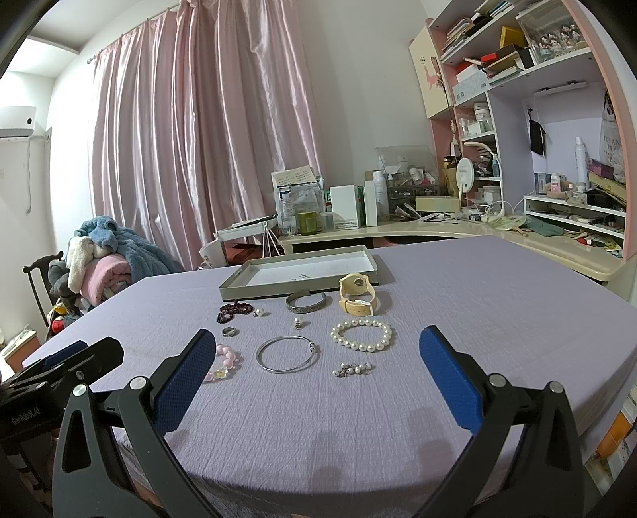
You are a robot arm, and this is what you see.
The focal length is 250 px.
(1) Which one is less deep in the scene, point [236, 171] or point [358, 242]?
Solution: point [358, 242]
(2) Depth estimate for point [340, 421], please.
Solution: 0.169 m
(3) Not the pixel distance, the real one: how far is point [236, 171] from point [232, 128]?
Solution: 0.248 m
